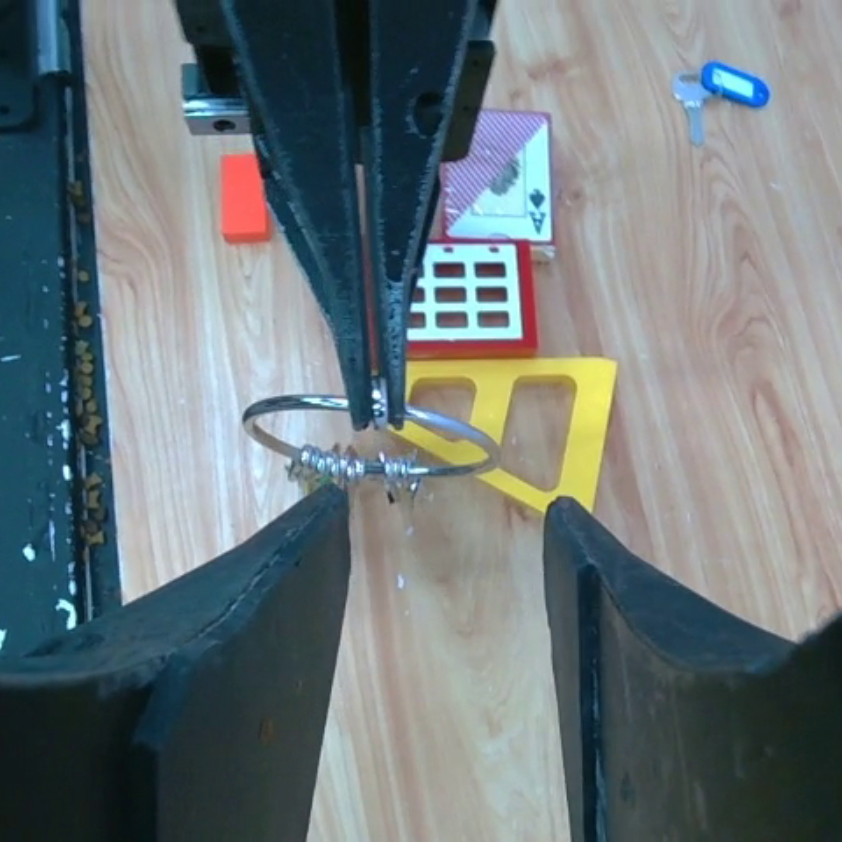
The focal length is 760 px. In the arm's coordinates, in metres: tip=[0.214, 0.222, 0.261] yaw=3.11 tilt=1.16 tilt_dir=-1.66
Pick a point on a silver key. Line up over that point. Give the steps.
Silver key: at (692, 95)
Going straight down, the gripper lands at: (400, 582)
Gap right in the image ≈ 0.178 m
Gap up in the image ≈ 0.308 m
Image right, in the arm's axes = (cos(yaw), sin(yaw)) = (cos(3.11), sin(3.11)) = (-1.000, 0.032)
Image up, in the arm's axes = (-sin(yaw), cos(yaw)) = (-0.032, -1.000)
Move = gap right · image right + gap up · image up = 0.178 · (-1.000, 0.032) + 0.308 · (-0.032, -1.000) = (-0.188, -0.302) m
New position = tip + move = (0.214, 0.222) + (-0.188, -0.302) = (0.026, -0.080) m
Length of the move = √((-0.188)² + (-0.302)²) = 0.356 m
Already lined up (within 0.02 m)? 0.356 ≥ 0.02, so no
